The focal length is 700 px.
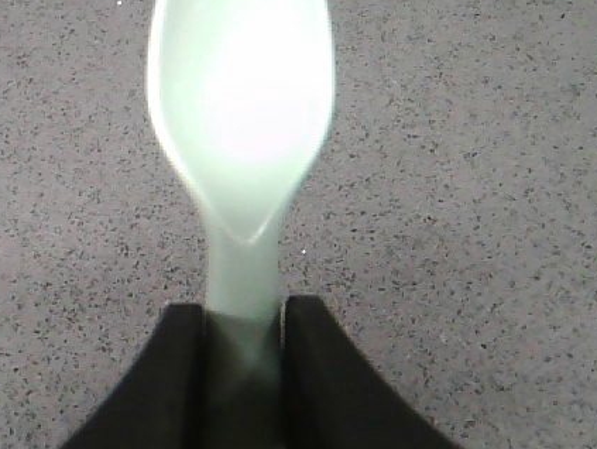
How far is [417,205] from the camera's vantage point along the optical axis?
15.27 inches

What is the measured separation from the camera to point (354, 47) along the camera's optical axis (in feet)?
1.373

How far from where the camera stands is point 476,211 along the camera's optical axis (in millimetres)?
388

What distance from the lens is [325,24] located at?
0.148 meters

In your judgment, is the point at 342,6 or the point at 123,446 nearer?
the point at 123,446

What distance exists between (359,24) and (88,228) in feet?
0.665

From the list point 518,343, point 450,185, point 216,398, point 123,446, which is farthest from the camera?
point 450,185

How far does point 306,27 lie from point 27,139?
287 mm

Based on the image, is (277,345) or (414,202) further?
(414,202)

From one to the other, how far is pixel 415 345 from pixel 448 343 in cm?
1.6

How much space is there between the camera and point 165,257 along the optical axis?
0.370 meters

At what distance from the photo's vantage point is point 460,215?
38.7cm

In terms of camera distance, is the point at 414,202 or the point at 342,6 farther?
the point at 342,6

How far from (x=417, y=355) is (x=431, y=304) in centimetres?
2.7

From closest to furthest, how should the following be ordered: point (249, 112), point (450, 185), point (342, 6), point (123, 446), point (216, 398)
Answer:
point (123, 446) → point (216, 398) → point (249, 112) → point (450, 185) → point (342, 6)

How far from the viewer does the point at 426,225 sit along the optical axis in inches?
15.13

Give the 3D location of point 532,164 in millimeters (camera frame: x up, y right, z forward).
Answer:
(34, 129, 399)

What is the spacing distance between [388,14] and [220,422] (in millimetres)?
357

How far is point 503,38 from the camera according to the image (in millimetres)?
425

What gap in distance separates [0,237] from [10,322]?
4.7 cm

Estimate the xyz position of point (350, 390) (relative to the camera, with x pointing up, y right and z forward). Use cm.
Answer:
(-2.1, 0.6, 9.0)

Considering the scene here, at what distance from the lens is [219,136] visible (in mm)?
140

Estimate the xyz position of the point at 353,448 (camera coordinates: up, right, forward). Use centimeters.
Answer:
(-2.4, 0.6, 7.7)
